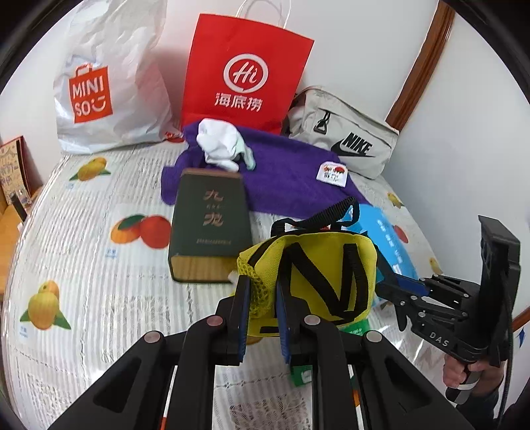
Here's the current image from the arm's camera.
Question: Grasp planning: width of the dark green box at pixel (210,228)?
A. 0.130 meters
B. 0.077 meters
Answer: B

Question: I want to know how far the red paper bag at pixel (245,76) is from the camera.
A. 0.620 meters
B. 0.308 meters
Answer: B

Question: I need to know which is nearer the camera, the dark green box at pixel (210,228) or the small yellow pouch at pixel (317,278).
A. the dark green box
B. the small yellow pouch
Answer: B

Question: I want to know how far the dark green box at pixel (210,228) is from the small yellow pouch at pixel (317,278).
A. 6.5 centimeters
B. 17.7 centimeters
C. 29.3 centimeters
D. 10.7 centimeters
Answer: D

